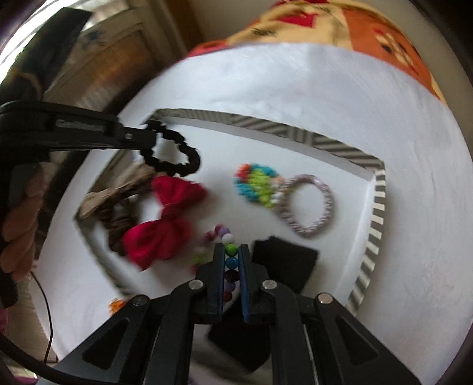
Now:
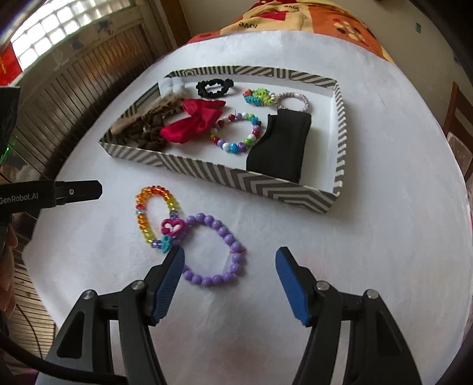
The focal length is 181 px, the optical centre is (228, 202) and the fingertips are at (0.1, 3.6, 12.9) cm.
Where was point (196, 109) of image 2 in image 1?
[170, 197]
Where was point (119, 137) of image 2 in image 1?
[90, 219]
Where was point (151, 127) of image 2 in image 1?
[118, 220]
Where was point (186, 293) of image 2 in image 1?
out of view
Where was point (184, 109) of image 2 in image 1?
[156, 193]
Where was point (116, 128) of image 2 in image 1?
[84, 210]
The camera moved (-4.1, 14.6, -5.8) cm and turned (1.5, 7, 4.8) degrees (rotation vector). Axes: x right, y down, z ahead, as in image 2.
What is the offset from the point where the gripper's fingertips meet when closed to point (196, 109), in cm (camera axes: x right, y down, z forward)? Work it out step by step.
Match in image 1: (170, 197)
Lens distortion: too large to triangulate
Estimated depth ≈ 22.7 cm
Right of the camera ≈ -4.5 cm
Down from the camera ≈ -13.0 cm
From the fingertips = (right, down, depth) - fingertips = (-4.5, -13.0, 22.7) - (0.1, 3.6, 12.9) = (-4.6, -16.6, 9.8) cm
Between the fingers? no
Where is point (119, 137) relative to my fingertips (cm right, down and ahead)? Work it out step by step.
Match in image 1: (90, 219)
Lens distortion: too large to triangulate
Estimated depth ≈ 24.4 cm
Right of the camera ≈ -17.9 cm
Down from the camera ≈ -10.6 cm
From the fingertips = (right, down, depth) - fingertips = (-17.9, -10.6, 24.4) - (0.1, 3.6, 12.9) = (-18.0, -14.2, 11.5) cm
Between the fingers? no
